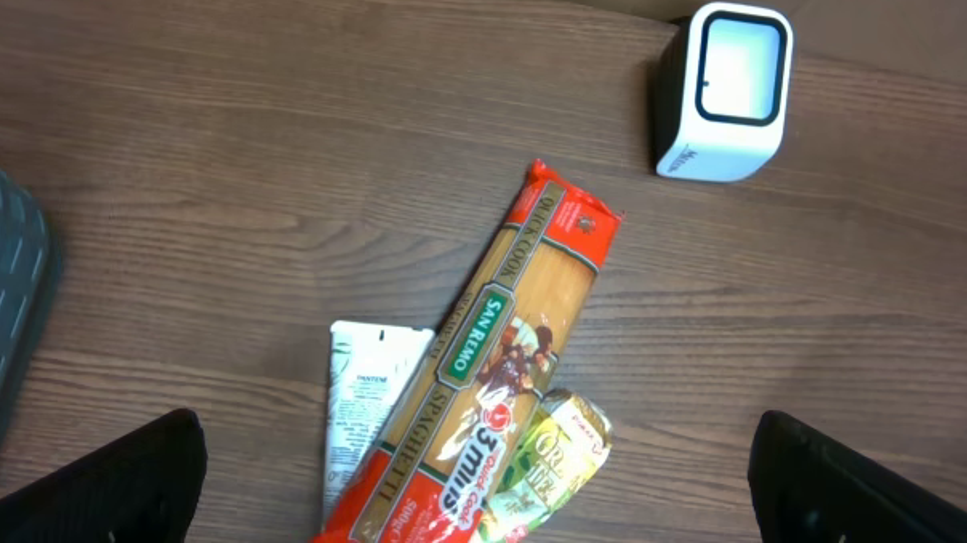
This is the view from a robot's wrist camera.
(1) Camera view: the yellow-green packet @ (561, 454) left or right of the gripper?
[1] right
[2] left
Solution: 1
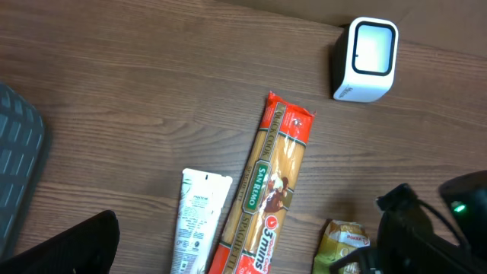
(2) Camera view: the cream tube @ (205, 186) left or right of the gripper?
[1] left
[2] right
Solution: 1
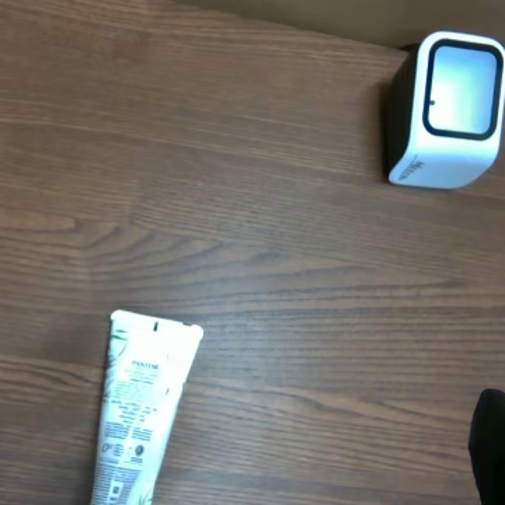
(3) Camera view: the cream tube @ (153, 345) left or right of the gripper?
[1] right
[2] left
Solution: 2
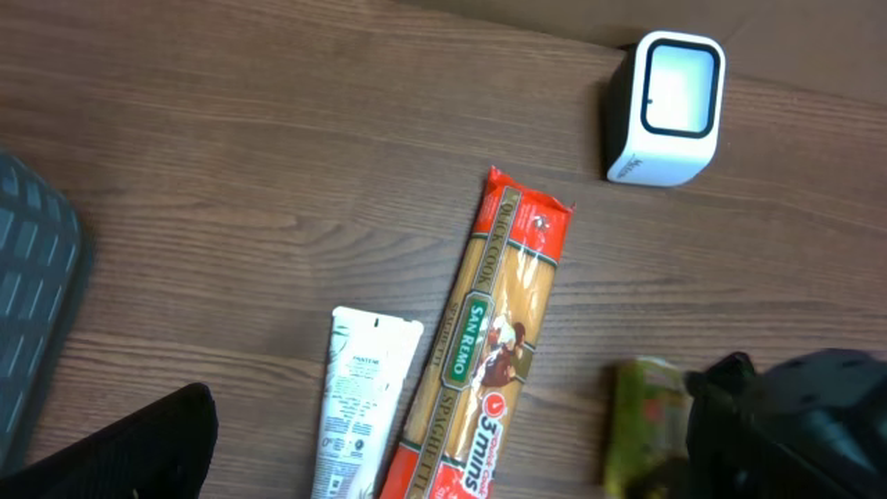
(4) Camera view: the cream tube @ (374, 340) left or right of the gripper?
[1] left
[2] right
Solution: 1
